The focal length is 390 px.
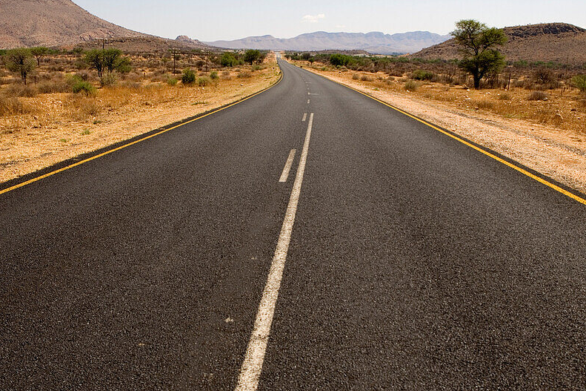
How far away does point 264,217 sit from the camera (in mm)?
5171

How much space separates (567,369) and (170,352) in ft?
8.96

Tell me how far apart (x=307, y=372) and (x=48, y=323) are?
6.97ft

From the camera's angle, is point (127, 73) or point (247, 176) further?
point (127, 73)

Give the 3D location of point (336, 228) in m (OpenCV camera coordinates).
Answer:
(0.55, 0.41, 4.83)

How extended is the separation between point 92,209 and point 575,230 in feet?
21.1

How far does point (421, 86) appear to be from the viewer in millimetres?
34436

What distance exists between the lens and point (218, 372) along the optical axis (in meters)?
2.60

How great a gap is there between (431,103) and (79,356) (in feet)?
71.5

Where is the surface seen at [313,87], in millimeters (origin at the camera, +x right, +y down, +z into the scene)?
(1559, -8310, 29699)

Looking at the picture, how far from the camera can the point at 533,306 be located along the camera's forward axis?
10.8 ft

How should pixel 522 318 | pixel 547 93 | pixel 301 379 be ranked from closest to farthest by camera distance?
1. pixel 301 379
2. pixel 522 318
3. pixel 547 93

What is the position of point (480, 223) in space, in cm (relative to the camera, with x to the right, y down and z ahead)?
(243, 36, 498)

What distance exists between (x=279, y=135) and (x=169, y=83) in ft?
75.7

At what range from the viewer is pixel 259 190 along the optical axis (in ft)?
20.7

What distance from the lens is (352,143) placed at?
32.7ft

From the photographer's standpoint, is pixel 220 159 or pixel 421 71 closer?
pixel 220 159

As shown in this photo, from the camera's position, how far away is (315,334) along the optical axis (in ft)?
9.63

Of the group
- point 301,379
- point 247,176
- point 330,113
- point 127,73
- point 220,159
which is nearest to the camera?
point 301,379

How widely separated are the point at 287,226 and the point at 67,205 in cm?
337

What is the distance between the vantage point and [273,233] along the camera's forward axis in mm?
4693

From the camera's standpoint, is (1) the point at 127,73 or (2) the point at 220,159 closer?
(2) the point at 220,159

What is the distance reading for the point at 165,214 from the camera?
5392 mm
